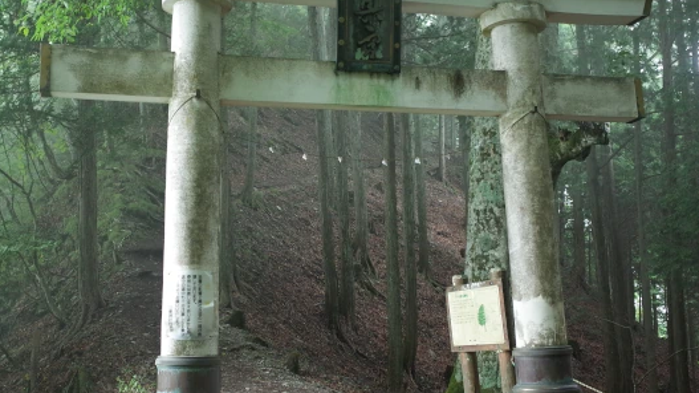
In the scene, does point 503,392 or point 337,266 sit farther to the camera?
point 337,266

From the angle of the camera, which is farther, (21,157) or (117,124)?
(21,157)

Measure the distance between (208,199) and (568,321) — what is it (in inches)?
714

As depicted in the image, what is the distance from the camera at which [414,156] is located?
22213mm

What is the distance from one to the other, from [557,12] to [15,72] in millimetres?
9394

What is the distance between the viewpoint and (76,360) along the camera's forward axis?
11.1m

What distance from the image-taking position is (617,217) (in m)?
20.5

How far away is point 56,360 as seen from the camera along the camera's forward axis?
11.6 metres

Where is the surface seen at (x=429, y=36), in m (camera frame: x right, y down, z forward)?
(1.40, -2.82, 13.01)

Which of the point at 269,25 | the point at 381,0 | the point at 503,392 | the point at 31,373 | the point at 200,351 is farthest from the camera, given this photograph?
the point at 269,25

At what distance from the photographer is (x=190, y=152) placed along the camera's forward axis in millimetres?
5336

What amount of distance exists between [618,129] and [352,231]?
9737 mm

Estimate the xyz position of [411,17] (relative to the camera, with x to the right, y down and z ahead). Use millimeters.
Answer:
(1418, -4076, 16823)

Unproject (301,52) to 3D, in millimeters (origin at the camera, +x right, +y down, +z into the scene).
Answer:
(-1656, -4980, 25340)

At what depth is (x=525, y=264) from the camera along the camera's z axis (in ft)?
19.7

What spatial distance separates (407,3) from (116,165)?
9955 mm

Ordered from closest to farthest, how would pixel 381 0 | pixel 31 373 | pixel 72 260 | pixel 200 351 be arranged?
pixel 200 351 → pixel 381 0 → pixel 31 373 → pixel 72 260

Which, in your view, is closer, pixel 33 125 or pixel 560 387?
pixel 560 387

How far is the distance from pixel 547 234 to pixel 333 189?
11448mm

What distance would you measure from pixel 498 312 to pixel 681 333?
33.0 feet

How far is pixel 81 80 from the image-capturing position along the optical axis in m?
5.35

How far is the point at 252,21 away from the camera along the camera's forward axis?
676 inches

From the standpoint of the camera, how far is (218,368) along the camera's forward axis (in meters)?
5.20
